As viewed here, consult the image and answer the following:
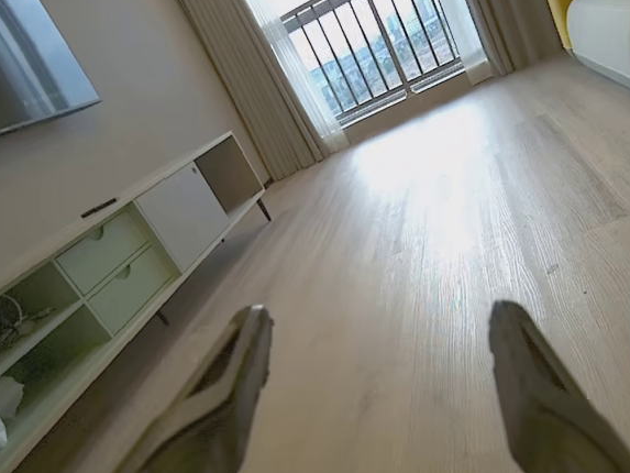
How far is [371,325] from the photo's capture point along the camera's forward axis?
4.259 ft

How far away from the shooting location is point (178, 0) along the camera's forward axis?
10.589 ft

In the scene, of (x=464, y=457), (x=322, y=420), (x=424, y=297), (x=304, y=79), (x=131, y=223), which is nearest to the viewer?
(x=464, y=457)

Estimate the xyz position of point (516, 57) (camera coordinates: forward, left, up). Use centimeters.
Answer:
(300.8, -115.5, 102.5)

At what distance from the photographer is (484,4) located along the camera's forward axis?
2.944 meters

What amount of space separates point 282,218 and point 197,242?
26.30 inches

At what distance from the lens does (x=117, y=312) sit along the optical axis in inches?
63.60

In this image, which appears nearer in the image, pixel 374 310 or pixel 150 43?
pixel 374 310

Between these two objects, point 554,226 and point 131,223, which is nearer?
point 554,226

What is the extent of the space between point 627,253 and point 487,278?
30.0 cm

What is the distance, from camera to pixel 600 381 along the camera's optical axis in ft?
2.549

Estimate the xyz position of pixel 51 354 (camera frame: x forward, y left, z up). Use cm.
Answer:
(163.1, 74.2, -33.6)

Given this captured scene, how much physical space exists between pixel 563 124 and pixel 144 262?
146.7 cm

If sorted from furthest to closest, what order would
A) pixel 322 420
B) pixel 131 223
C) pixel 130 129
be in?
pixel 130 129
pixel 131 223
pixel 322 420

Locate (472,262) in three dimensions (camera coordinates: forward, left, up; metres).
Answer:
(1.312, -0.389, -0.065)

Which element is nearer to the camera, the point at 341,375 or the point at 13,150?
the point at 341,375

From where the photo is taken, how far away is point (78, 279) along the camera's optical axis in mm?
1531

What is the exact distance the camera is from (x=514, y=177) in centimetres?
162.8

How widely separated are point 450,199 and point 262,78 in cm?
193.0

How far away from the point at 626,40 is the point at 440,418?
4.289 ft

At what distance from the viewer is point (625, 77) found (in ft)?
5.376

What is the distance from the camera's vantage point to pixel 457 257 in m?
1.371

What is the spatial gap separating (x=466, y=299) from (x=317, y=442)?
1.436ft
